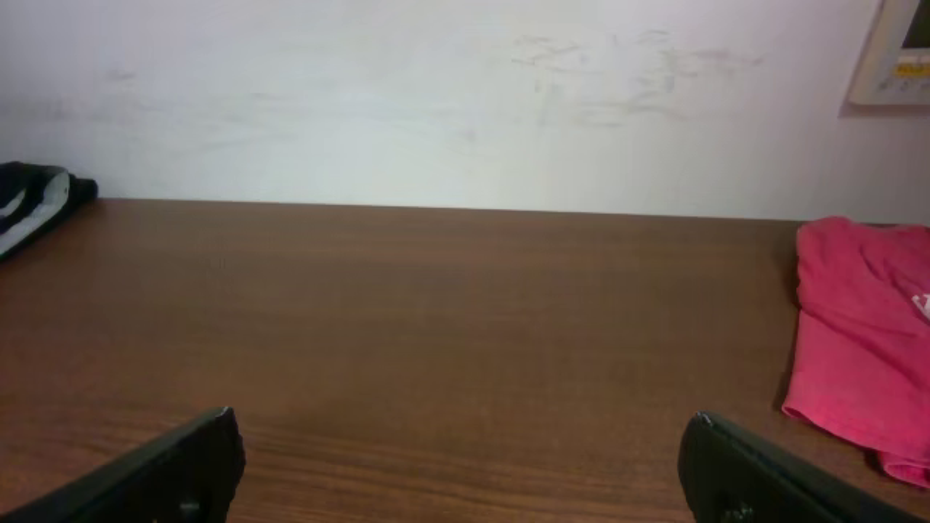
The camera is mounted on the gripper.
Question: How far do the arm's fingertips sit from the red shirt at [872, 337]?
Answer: 43.2cm

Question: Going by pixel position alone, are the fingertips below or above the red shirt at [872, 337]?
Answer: below

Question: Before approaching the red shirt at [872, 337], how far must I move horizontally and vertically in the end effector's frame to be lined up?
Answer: 32.7cm to the right, then 14.0cm down

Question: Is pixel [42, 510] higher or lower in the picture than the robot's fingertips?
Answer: lower

